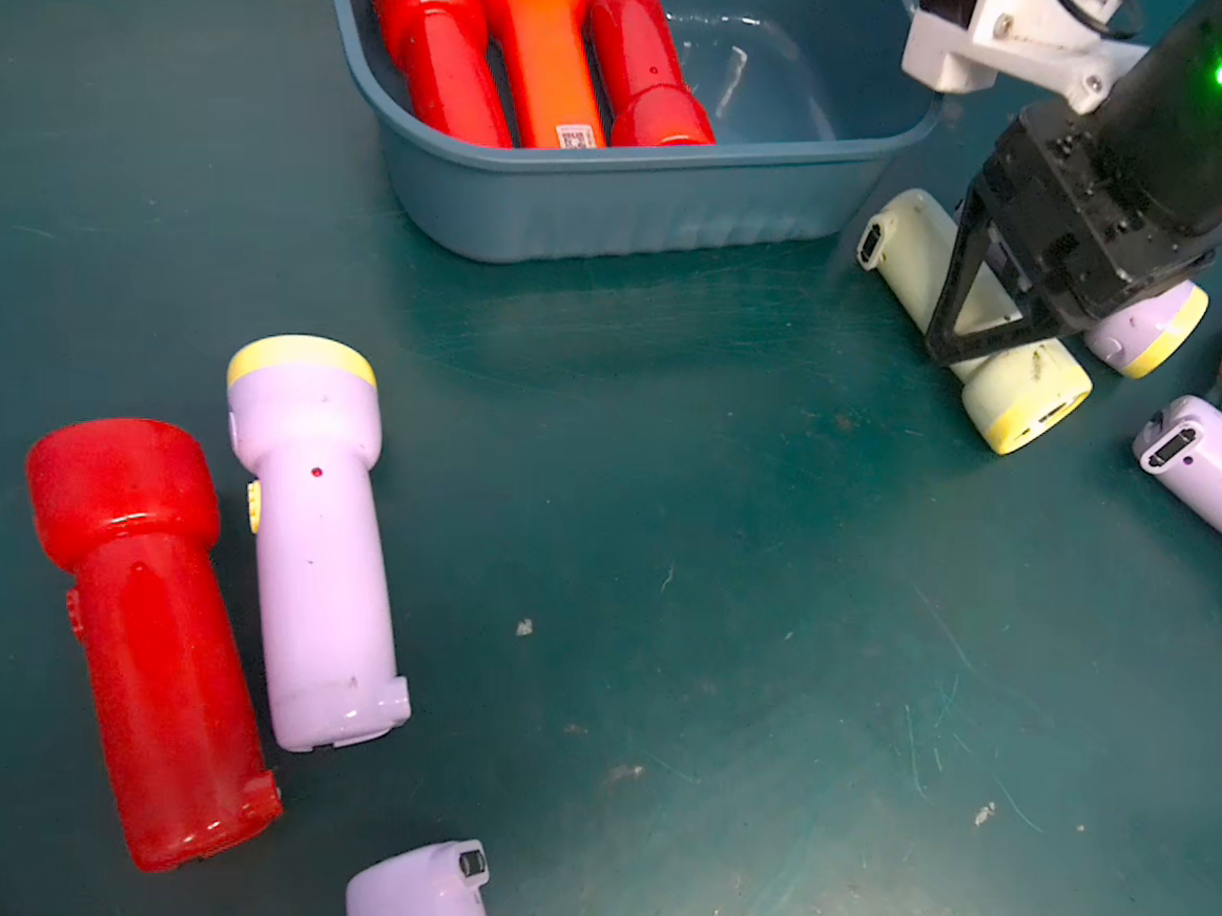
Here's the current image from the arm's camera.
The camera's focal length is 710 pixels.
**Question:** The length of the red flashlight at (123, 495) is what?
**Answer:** Approx. 11.5cm

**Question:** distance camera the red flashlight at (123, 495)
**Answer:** Approx. 19.4cm

